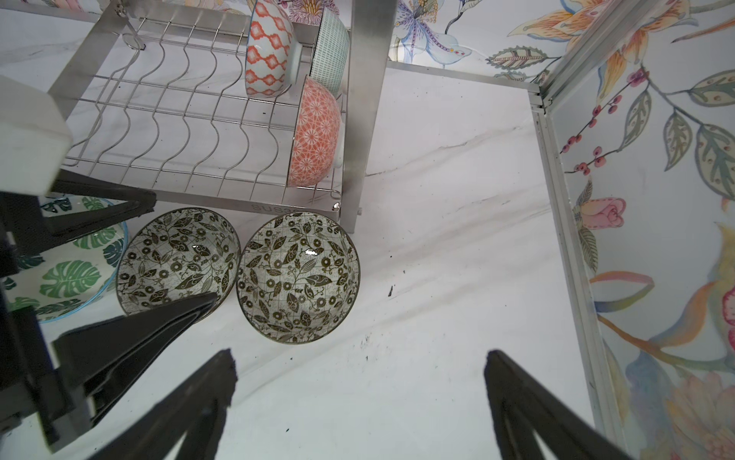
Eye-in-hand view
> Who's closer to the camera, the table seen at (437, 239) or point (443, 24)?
table seen at (437, 239)
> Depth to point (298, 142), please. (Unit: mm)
246
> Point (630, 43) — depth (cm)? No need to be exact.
38
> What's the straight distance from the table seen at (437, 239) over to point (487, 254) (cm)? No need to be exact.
7
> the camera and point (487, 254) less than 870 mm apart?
yes
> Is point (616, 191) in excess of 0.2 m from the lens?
yes
